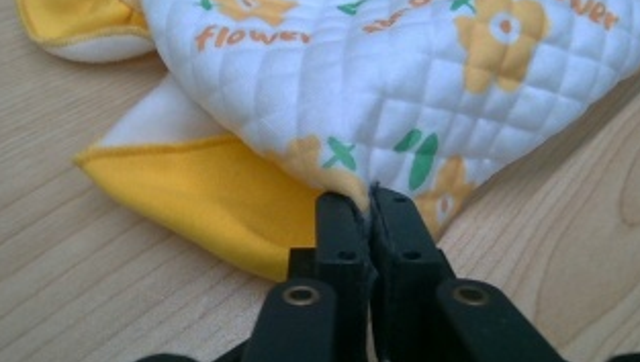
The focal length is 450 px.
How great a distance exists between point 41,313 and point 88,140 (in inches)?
2.26

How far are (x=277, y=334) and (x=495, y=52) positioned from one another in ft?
0.277

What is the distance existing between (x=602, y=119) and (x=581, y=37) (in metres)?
0.056

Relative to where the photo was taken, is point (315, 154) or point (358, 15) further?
point (358, 15)

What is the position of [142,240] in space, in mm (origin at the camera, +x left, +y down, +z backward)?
(52, 17, -128)

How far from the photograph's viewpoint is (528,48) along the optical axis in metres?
0.112

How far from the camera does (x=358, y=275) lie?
7.5 centimetres

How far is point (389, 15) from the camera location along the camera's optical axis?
0.383 feet

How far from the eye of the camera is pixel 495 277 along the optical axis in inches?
5.04

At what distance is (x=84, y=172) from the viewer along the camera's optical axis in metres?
0.128

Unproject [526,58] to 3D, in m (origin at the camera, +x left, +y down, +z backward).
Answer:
(-0.052, -0.031, -0.113)

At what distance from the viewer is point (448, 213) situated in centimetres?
12.8

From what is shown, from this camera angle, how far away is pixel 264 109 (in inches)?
4.01

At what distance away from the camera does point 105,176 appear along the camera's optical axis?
12.0 centimetres

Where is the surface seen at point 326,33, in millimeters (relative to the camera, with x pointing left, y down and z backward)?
(-2, -38, -116)

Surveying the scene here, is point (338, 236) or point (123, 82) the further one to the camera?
point (123, 82)

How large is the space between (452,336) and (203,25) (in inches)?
4.01

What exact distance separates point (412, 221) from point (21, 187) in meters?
0.120

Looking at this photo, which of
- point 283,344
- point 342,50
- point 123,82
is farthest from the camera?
point 123,82

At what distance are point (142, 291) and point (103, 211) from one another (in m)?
0.029

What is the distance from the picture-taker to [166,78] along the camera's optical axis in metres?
0.155

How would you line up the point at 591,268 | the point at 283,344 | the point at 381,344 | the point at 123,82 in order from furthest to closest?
the point at 123,82 > the point at 591,268 > the point at 381,344 > the point at 283,344

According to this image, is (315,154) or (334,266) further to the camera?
(315,154)
